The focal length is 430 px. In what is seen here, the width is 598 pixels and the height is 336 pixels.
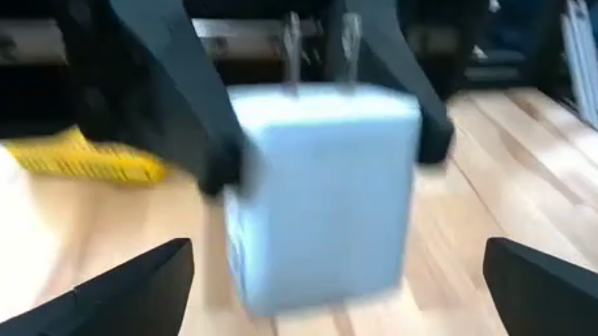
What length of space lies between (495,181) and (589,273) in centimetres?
31.1

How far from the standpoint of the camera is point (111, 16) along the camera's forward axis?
101 millimetres

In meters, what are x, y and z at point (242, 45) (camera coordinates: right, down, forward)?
(-0.019, -0.042, 0.147)

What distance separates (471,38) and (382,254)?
0.117m

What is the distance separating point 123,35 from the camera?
0.332 ft

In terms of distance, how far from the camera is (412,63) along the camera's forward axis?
0.107m

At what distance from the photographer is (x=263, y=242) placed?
0.083m

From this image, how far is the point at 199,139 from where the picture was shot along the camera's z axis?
0.082m

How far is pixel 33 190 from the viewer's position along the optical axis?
34.9 cm

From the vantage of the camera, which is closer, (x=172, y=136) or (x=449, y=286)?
(x=172, y=136)

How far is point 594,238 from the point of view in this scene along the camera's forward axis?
31.0 cm

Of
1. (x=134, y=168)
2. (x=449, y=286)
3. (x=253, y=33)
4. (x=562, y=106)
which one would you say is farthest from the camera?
(x=562, y=106)

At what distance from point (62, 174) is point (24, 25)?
10.92 inches

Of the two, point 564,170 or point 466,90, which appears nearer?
point 564,170

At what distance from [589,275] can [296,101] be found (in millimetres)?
66

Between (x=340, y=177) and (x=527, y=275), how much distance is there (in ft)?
0.149

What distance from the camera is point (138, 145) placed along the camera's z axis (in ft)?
0.403

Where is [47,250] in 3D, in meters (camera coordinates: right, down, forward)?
(-0.175, 0.058, 0.294)

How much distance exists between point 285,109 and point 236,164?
0.54 inches

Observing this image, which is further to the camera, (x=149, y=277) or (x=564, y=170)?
(x=564, y=170)

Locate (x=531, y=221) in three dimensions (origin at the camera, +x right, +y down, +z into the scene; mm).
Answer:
(181, 42, 325)

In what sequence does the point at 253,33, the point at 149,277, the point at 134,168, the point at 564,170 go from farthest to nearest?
the point at 564,170 → the point at 134,168 → the point at 253,33 → the point at 149,277

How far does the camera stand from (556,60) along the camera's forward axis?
50.2 centimetres
